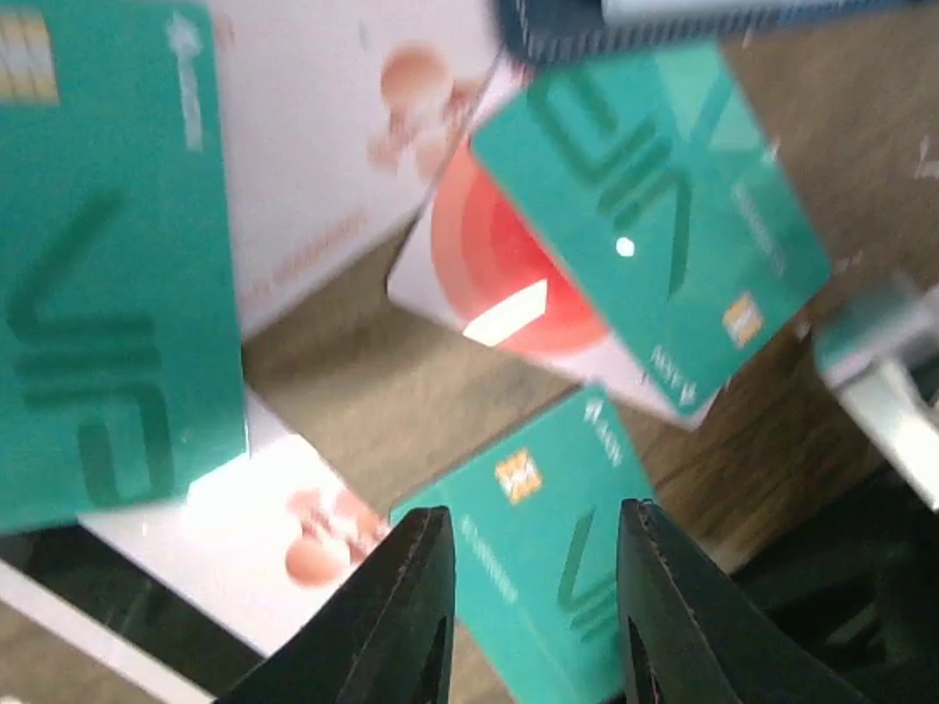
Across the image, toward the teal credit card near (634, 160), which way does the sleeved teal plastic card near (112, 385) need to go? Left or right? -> Right
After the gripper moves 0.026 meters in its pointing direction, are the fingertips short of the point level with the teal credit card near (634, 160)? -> Yes
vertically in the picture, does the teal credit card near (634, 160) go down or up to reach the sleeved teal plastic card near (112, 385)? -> Down
